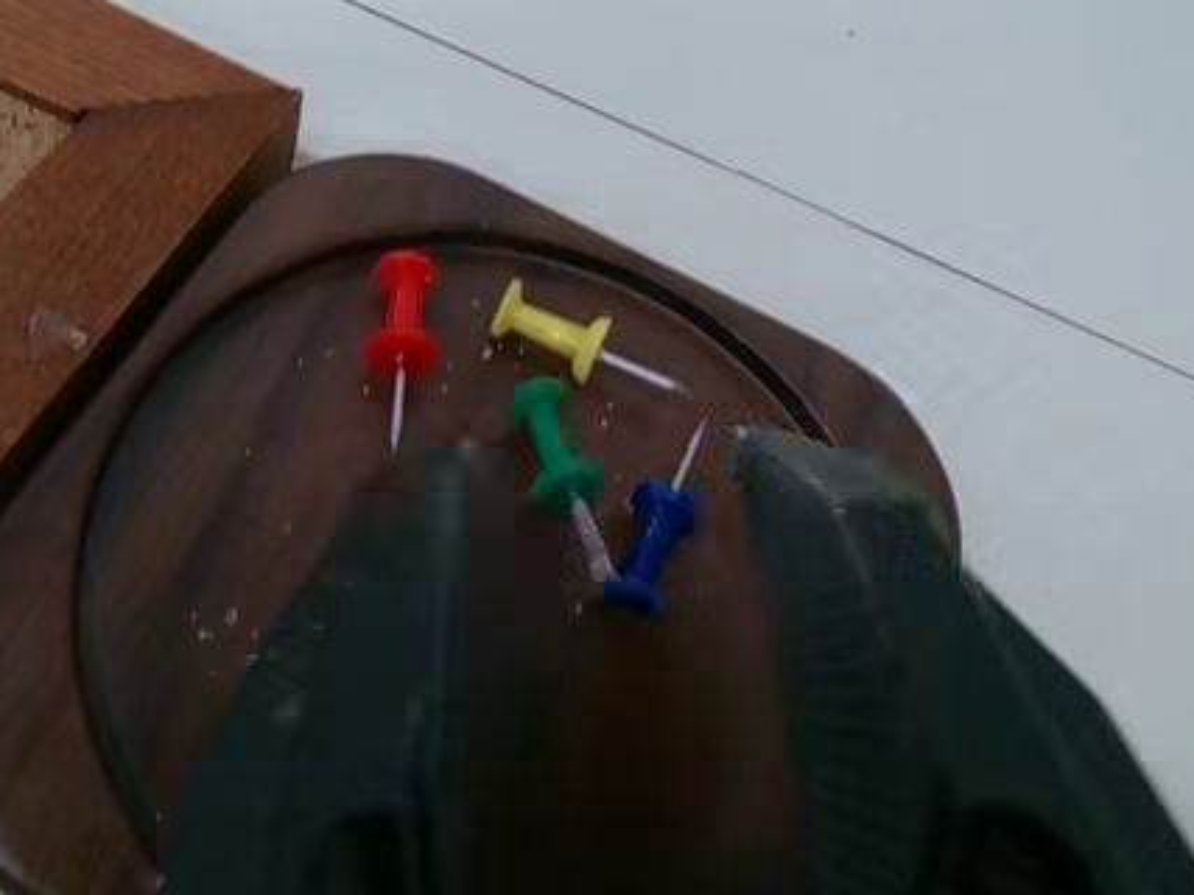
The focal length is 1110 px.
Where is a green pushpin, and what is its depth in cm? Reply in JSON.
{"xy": [566, 482], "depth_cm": 12.5}
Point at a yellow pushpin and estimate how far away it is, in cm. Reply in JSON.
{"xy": [574, 342], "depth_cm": 13.7}
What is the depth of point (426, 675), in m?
0.066
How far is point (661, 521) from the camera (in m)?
0.125
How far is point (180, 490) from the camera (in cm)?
11.4
